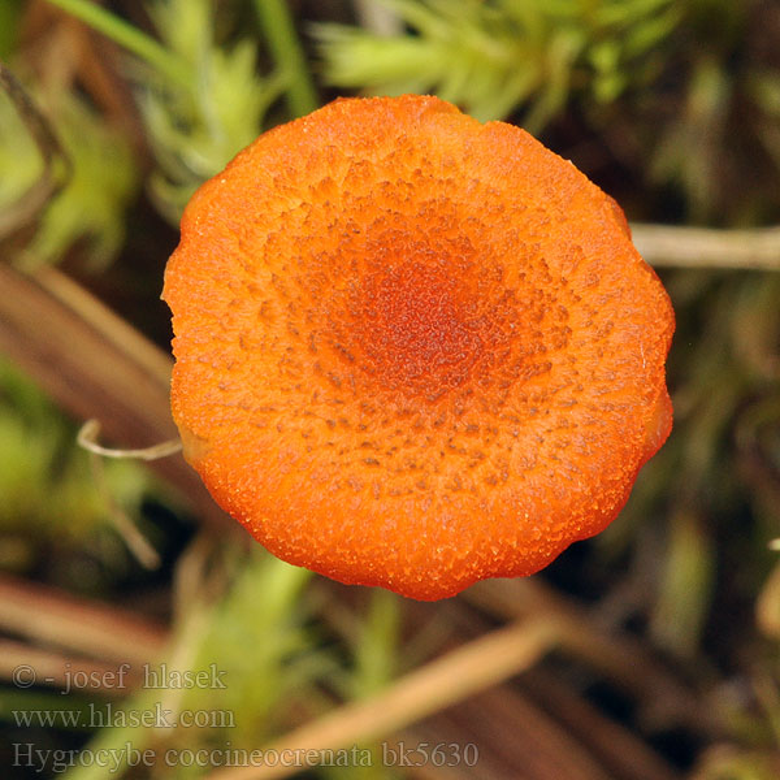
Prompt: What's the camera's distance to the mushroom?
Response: Somewhere near 40 millimetres.

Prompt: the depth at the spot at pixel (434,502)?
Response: About 38 millimetres from the camera.

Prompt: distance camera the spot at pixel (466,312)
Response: I'd estimate 40 millimetres.

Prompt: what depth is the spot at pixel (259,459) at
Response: I'd say 38 millimetres.

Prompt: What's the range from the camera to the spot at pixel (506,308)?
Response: It's 39 millimetres away.

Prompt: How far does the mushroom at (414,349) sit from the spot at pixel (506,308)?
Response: 3 millimetres

